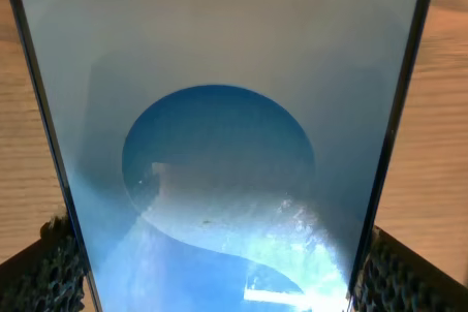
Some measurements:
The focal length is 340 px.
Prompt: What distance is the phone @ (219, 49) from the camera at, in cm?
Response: The distance between the lens and the phone @ (219, 49) is 6.7 centimetres.

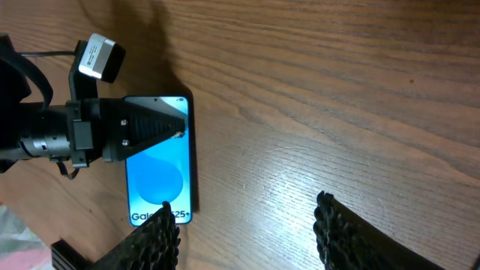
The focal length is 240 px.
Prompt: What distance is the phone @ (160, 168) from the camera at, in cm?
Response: The distance between the lens and the phone @ (160, 168) is 29.1 centimetres.

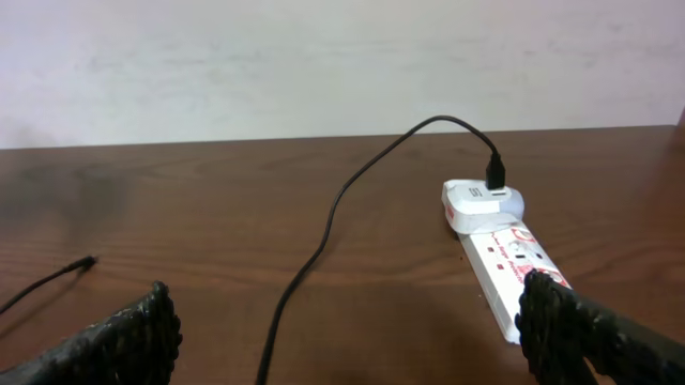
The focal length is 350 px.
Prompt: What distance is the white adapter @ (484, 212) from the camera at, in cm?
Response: The distance between the lens and the white adapter @ (484, 212) is 32.0 centimetres.

